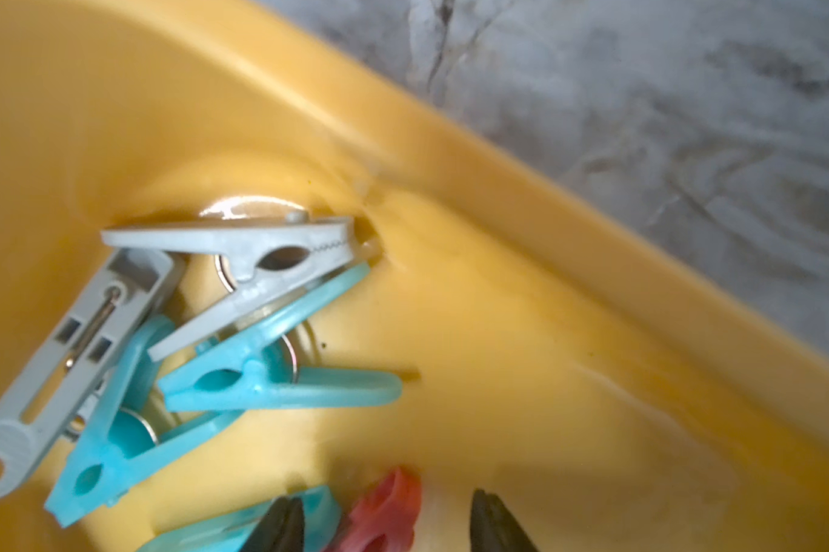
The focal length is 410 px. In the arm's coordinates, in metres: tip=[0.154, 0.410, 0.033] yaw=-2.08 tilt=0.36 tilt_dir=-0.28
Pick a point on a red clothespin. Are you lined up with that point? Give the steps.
Red clothespin: pixel (371, 542)
Going straight down, the gripper lands at: (394, 506)
Gap right in the image ≈ -0.006 m
Gap up in the image ≈ -0.009 m
Image right, in the arm's axes = (cos(yaw), sin(yaw)) = (cos(-2.08), sin(-2.08)) = (-0.487, -0.873)
Image up, in the arm's axes = (-sin(yaw), cos(yaw)) = (0.873, -0.487)
Move = gap right × image right + gap up × image up = -0.006 × (-0.487, -0.873) + (-0.009) × (0.873, -0.487) = (-0.005, 0.010) m
Goal = tip + move = (0.154, 0.410) + (-0.005, 0.010) = (0.149, 0.420) m
Length of the move = √((-0.005)² + 0.010²) = 0.011 m
Lined up (within 0.02 m)? 0.011 < 0.02, so yes
